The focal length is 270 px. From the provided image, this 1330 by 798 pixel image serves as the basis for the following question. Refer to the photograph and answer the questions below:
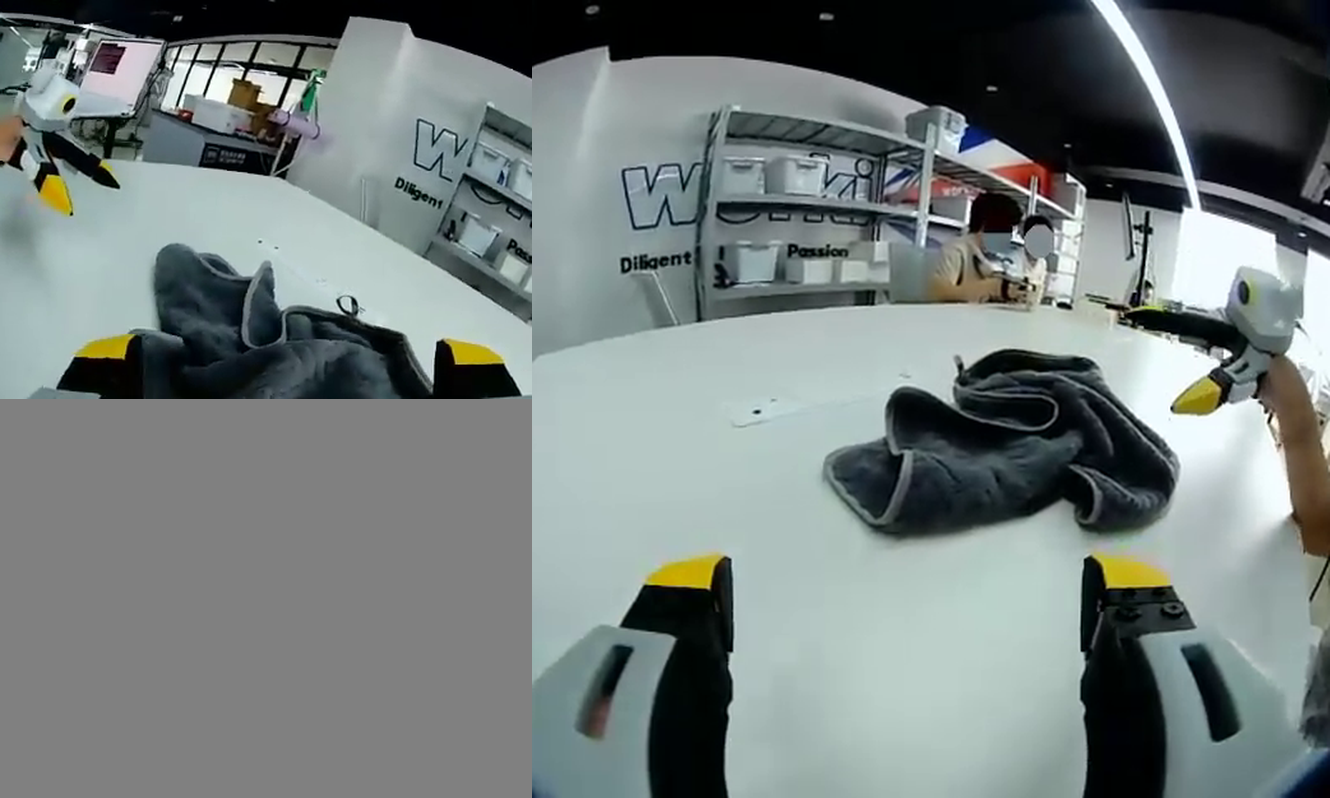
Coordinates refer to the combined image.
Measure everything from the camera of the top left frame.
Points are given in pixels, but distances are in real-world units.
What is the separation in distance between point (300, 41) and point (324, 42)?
0.492 m

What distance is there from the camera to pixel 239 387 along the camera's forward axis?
146mm

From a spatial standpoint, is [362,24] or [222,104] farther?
[362,24]

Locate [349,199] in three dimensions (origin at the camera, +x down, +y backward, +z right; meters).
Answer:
(-0.003, -2.844, 0.905)

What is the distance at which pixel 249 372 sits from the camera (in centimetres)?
15.6

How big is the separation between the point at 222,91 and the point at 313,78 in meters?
3.042

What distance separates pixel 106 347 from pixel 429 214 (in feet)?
8.998

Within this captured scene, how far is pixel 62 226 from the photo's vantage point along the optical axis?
1.078 ft

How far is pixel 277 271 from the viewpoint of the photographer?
1.464ft

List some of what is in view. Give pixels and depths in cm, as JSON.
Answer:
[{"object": "towel", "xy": [301, 376], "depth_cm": 16.0}]

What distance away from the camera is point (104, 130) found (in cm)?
365.3

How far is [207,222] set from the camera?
0.537 metres

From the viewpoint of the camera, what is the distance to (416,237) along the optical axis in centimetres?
234.1

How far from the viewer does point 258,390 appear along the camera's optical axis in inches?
5.58

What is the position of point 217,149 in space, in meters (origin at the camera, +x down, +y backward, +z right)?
(-0.462, -2.441, -0.453)

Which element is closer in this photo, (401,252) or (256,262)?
(256,262)

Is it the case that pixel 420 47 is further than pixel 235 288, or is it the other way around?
pixel 420 47

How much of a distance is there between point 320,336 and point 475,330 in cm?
44.7
